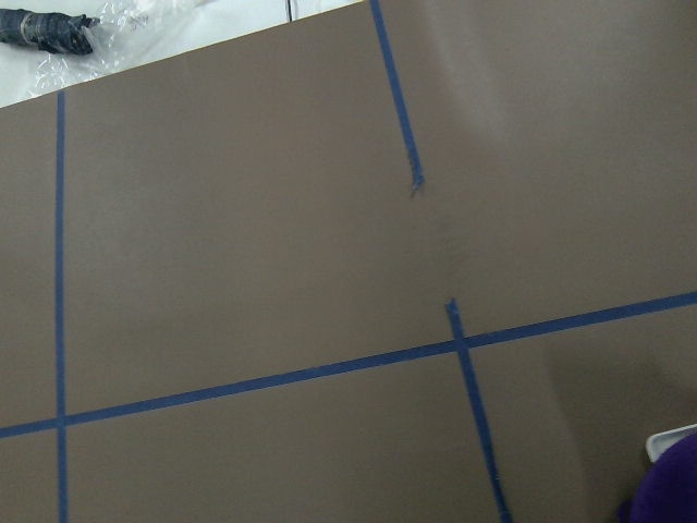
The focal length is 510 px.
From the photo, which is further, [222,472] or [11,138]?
[11,138]

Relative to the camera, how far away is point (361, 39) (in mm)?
445

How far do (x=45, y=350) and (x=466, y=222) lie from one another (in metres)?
0.41

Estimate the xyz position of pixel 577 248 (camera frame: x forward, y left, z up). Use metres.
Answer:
(0.419, -0.189, 0.013)

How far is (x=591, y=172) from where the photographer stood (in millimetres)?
418

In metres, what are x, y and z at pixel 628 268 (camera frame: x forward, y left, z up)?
(0.413, -0.228, -0.003)

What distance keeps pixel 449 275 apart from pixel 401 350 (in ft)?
0.25

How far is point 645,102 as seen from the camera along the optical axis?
1.353 feet

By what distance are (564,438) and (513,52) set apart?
0.33m

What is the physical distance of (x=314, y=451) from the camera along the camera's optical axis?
44.7 cm

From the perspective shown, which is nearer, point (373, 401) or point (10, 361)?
point (373, 401)

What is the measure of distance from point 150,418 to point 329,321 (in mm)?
191

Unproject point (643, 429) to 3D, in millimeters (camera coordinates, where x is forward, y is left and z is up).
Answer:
(411, -240, -135)

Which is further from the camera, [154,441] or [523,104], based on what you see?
[154,441]

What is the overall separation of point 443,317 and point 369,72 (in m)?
0.22

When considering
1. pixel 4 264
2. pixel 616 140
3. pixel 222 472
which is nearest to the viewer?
pixel 616 140

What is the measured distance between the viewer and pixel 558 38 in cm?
42.3

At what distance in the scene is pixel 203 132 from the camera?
1.519ft

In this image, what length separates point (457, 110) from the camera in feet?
1.42

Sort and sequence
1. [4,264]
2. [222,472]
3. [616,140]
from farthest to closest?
[4,264] → [222,472] → [616,140]

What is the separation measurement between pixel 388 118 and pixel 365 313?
0.561ft

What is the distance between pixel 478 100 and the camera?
1.412 ft

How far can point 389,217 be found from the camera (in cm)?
43.9
